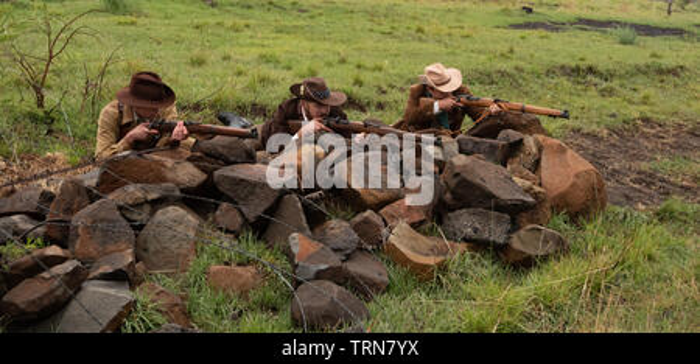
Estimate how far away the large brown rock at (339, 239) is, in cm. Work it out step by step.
Opposite edges: (324, 222), (353, 252)
True size ≈ 29.9 cm
Size in pixels = √((353 − 324)² + (252 − 222)²) = 42 px
Focal length ≈ 590 px
Distance from the camera = focal length × true size ÷ size in pixels = 590 × 29.9 ÷ 42 = 420.0 cm
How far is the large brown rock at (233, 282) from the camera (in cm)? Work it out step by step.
Opposite edges: (206, 279), (262, 280)
True size ≈ 35.9 cm
Size in pixels = √((262 − 206)² + (280 − 279)²) = 56 px
Distance from the camera = focal length × true size ÷ size in pixels = 590 × 35.9 ÷ 56 = 378.2 cm
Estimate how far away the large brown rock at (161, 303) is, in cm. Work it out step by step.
Opposite edges: (143, 282), (190, 326)
True size ≈ 37.3 cm
Size in pixels = √((190 − 143)² + (326 − 282)²) = 64 px
Distance from the camera = focal length × true size ÷ size in pixels = 590 × 37.3 ÷ 64 = 343.9 cm
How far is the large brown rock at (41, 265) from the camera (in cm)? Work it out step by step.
Opposite edges: (7, 279), (68, 250)
True size ≈ 37.0 cm
Size in pixels = √((68 − 7)² + (279 − 250)²) = 68 px
Distance from the camera = focal length × true size ÷ size in pixels = 590 × 37.0 ÷ 68 = 321.0 cm
